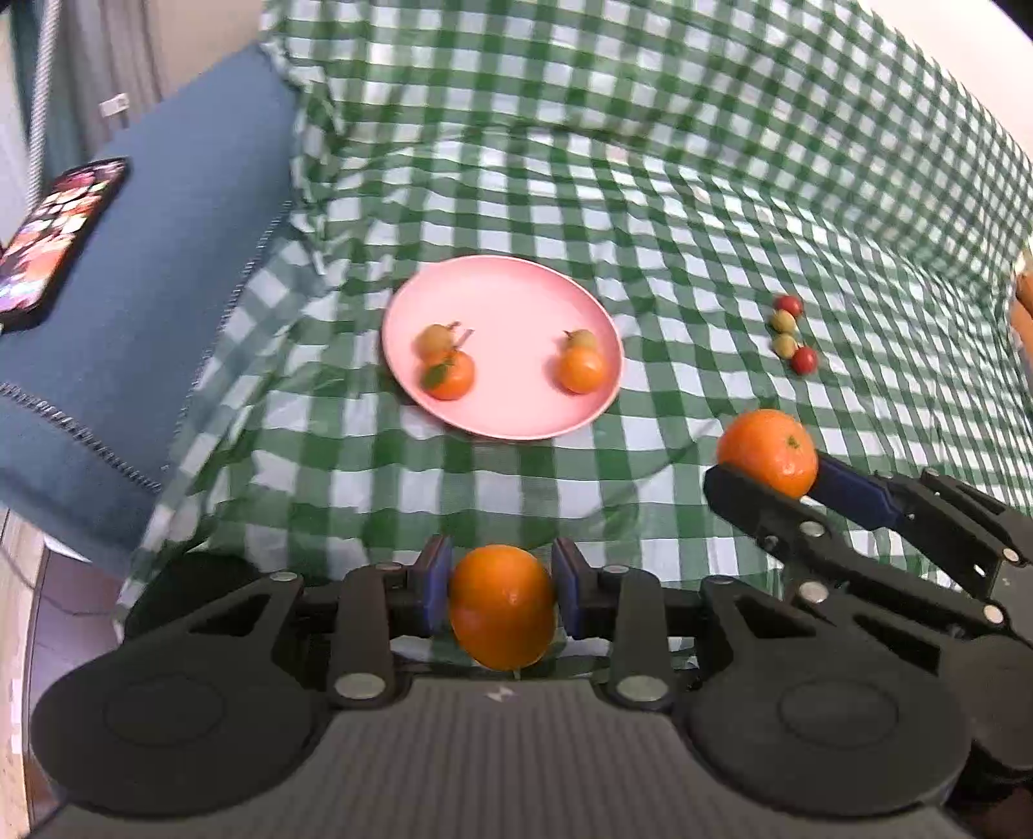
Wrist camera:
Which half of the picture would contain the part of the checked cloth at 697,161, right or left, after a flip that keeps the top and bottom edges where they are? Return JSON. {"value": "left"}
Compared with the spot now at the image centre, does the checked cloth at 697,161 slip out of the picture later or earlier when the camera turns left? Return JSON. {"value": "earlier"}
